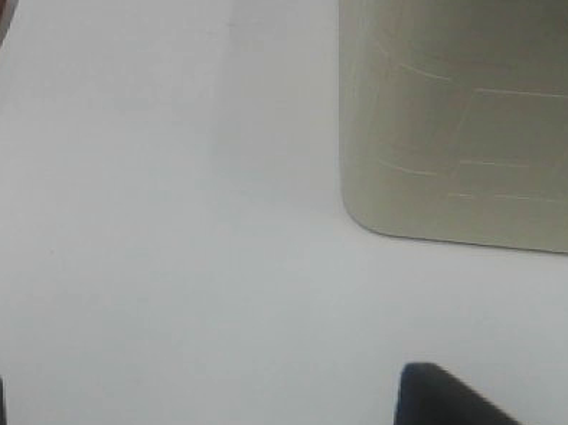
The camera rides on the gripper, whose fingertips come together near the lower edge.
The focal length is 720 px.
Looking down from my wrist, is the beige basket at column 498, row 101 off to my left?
no
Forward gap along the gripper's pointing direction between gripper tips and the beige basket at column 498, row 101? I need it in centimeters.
24.8 centimeters
